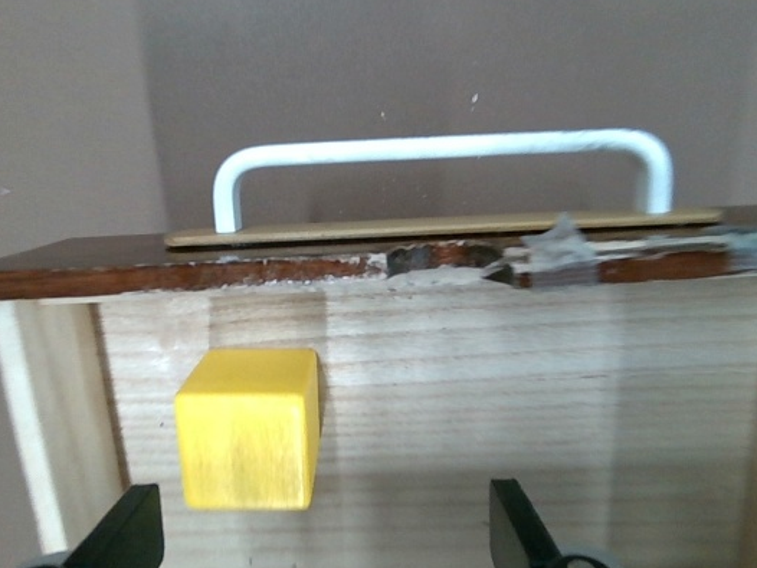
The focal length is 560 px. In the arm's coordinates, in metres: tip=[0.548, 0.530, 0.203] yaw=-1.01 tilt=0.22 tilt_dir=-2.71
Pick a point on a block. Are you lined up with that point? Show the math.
Block: at (249, 429)
Where the gripper would land: (341, 365)
Gap right in the picture ≈ -0.028 m
Gap up in the picture ≈ 0.002 m
Picture right, in the arm's axes = (cos(yaw), sin(yaw)) = (cos(-1.01), sin(-1.01)) = (0.532, -0.847)
Picture up, in the arm's axes = (-sin(yaw), cos(yaw)) = (0.847, 0.532)
Move = gap right * picture right + gap up * picture up = -0.028 * (0.532, -0.847) + 0.002 * (0.847, 0.532) = (-0.013, 0.025) m
Target = tip + move = (0.548, 0.530) + (-0.013, 0.025) = (0.535, 0.555) m
Length of the move = sqrt((-0.013)^2 + 0.025^2) = 0.028 m
Lined up (within 0.02 m)? 0.028 >= 0.02, so no
